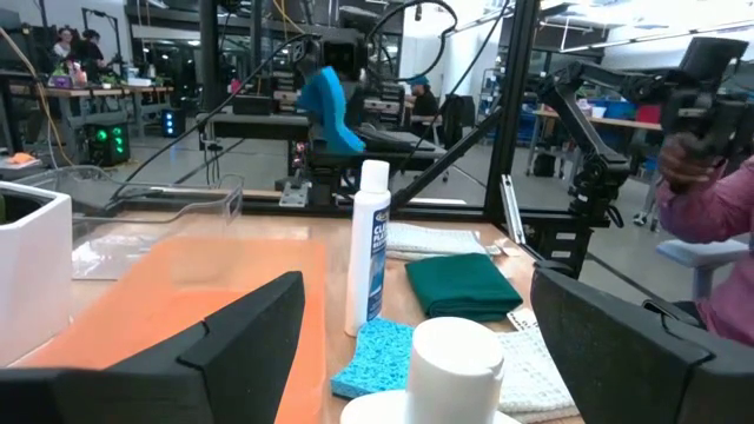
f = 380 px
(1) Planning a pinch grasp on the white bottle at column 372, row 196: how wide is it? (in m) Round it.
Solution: roughly 0.04 metres
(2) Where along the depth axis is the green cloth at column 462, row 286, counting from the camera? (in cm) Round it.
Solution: The depth is 46 centimetres.
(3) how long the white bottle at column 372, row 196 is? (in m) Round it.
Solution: It's about 0.17 metres long.
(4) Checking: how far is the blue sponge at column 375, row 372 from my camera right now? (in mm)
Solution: Its depth is about 335 millimetres.
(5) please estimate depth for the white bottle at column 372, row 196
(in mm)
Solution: It's roughly 366 millimetres from the lens.
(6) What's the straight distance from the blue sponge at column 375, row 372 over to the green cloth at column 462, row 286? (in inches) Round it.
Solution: Somewhere around 7 inches.
